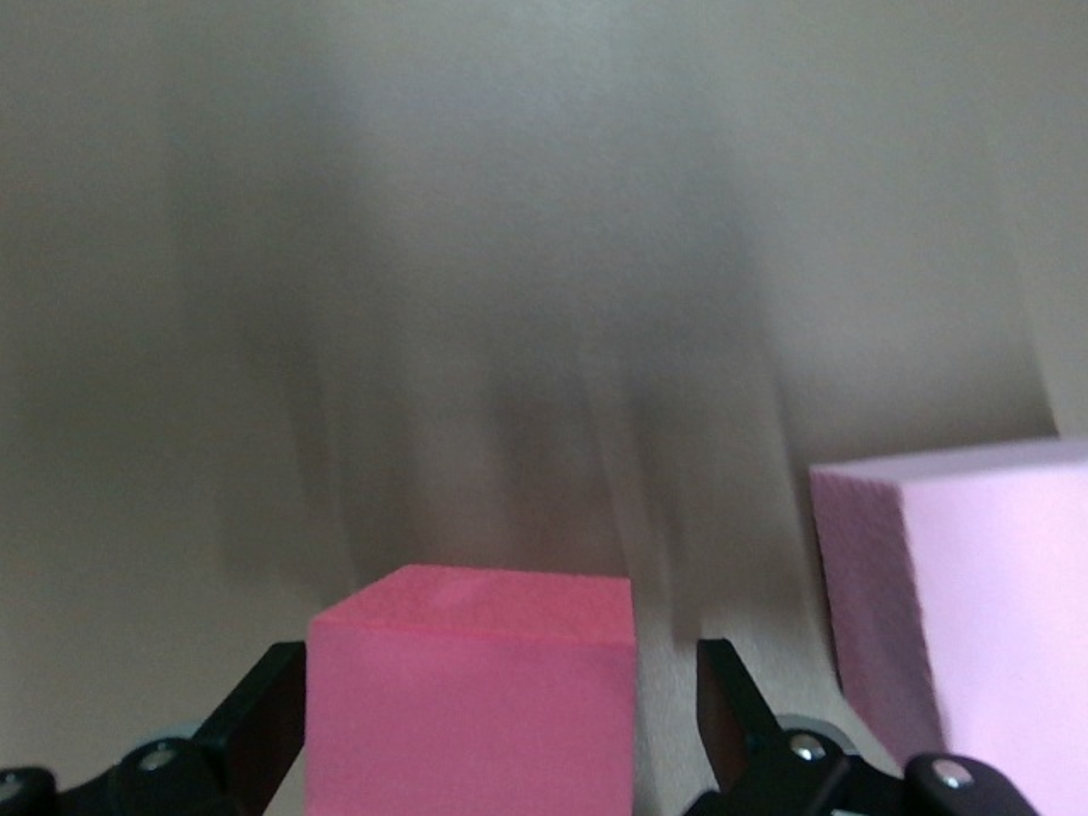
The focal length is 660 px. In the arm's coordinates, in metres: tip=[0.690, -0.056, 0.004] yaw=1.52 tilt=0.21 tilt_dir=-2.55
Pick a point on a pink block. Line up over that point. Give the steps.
Pink block: at (470, 692)
Going straight down, the gripper lands at: (504, 650)
Error right in the picture ≈ 0.004 m
Error up in the picture ≈ 0.009 m, ignoring height (the point only appears below the landing spot because of the viewpoint)
Picture right, in the arm's axes = (cos(yaw), sin(yaw)) = (cos(1.52), sin(1.52)) = (0.051, 0.999)
Picture up, in the arm's axes = (-sin(yaw), cos(yaw)) = (-0.999, 0.051)
Move = error right × picture right + error up × picture up = 0.004 × (0.051, 0.999) + 0.009 × (-0.999, 0.051) = (-0.009, 0.004) m
Target = tip + move = (0.690, -0.056) + (-0.009, 0.004) = (0.681, -0.052) m
Distance to move = √((-0.009)² + 0.004²) = 0.010 m
Lined up to begin with (within 0.02 m)? 0.010 < 0.02, so yes
